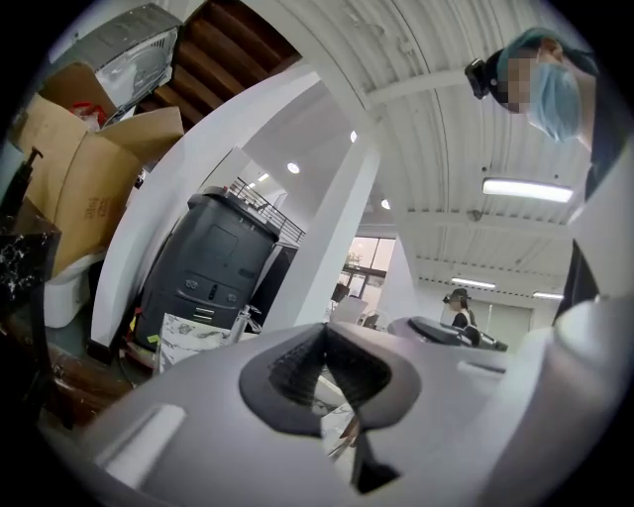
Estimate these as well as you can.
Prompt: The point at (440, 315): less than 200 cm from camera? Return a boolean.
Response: False

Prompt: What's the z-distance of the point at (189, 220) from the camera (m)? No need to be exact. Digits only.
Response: 0.57

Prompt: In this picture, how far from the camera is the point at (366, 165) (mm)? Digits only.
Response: 1016

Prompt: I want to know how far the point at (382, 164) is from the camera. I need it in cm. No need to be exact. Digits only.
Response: 165

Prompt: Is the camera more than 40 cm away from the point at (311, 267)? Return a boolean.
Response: True

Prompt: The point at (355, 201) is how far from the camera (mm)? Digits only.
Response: 945

